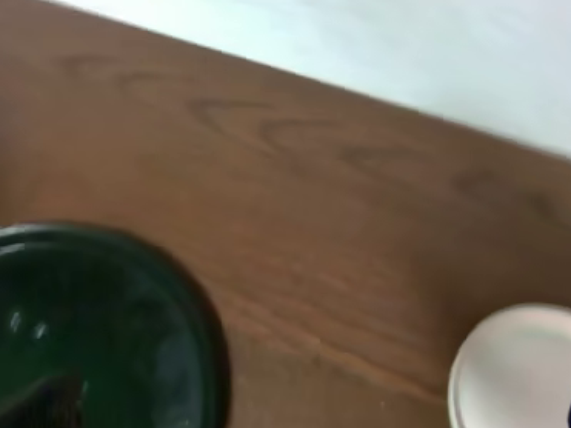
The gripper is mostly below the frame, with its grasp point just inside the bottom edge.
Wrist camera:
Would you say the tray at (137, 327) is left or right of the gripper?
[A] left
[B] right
A
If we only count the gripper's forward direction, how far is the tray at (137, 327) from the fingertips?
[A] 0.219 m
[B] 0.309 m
B
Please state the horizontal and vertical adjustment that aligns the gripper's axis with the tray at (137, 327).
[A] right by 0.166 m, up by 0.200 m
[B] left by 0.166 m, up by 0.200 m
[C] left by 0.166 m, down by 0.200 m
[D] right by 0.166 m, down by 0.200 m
C
